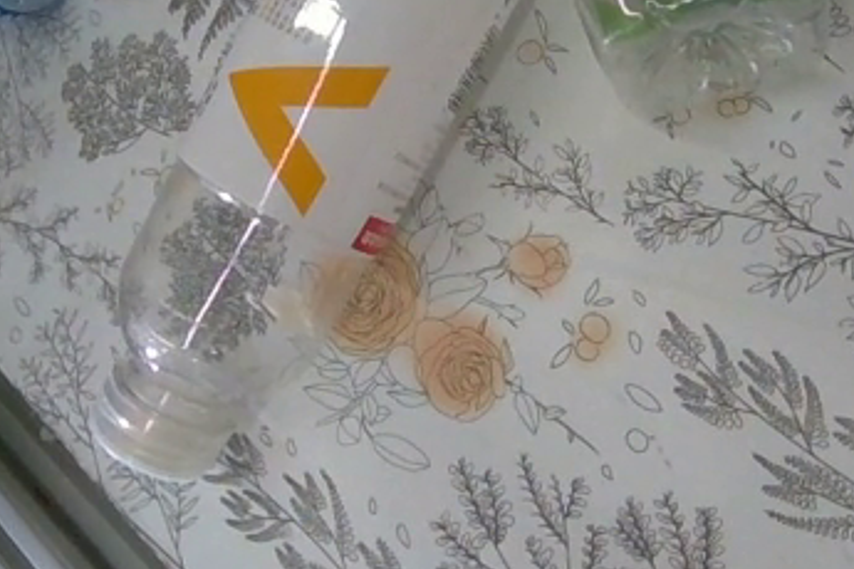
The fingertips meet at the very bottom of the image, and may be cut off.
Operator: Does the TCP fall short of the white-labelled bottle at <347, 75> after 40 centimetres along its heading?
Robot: No
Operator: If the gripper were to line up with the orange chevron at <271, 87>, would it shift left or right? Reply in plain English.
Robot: Relative to the end effector, the orange chevron at <271, 87> falls on the left.
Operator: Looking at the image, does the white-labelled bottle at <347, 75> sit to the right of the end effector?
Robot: No
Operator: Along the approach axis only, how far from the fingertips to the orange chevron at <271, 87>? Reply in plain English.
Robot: Moving straight along its axis, the tool tip reaches the level of the orange chevron at <271, 87> after 0.173 metres.
